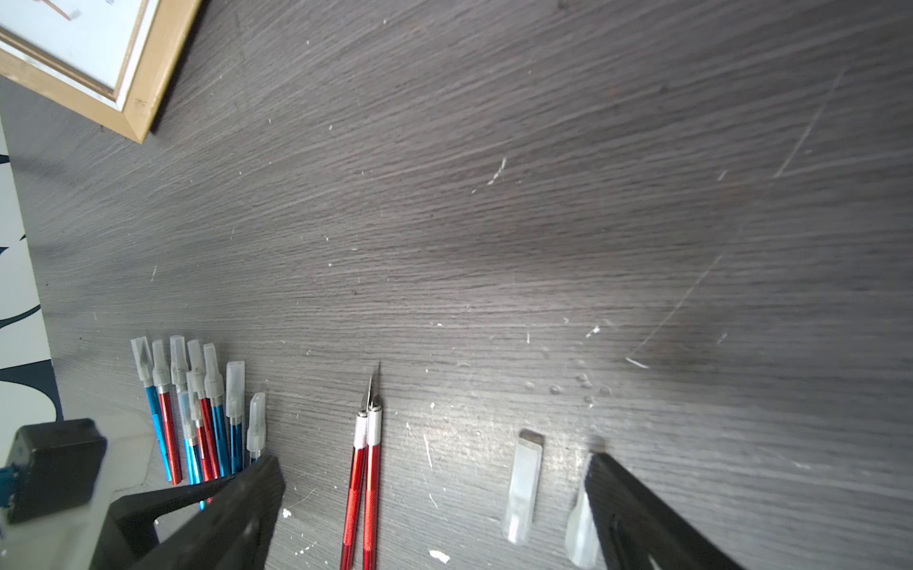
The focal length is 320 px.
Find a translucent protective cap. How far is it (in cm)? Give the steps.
Position in the image: (258, 402)
Edges: (256, 451), (258, 392)
Size in pixels = √((258 − 256)² + (451 − 392)²) = 59 px
Actual size ≈ 4.6 cm
Distance from the camera = focal length × actual size / size in pixels = 320 × 4.6 / 59 = 24.9 cm
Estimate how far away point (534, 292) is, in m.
0.136
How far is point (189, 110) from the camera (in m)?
0.246
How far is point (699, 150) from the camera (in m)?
0.104
